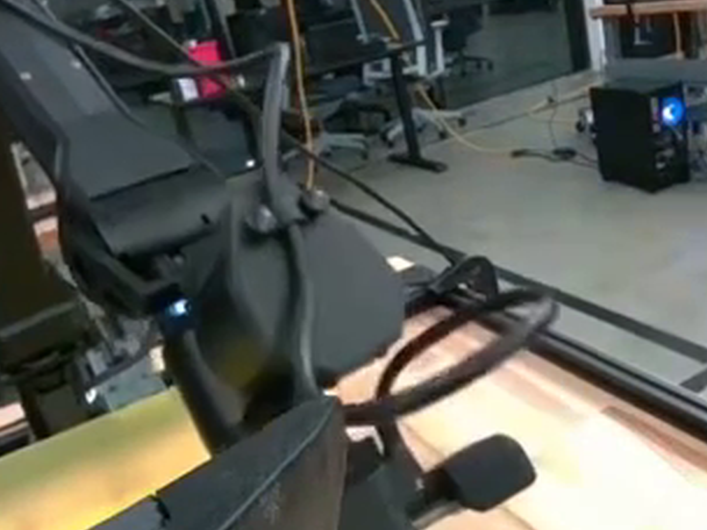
- How far off is the spot at (45, 484) from whoever took this picture? I need it in m.
- Approximately 0.60 meters.
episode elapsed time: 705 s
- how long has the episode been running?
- 705 s
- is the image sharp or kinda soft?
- It's fairly soft and blurry, with little fine detail.
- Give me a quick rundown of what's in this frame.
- Black robotic equipment with loose cables fills the foreground, over a light wood-look work surface. Behind it is an office or lab space with desks, chairs and orange cords. A black computer-like box with a blue light sits on the grey floor.
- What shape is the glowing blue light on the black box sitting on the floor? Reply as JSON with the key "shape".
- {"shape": "round"}
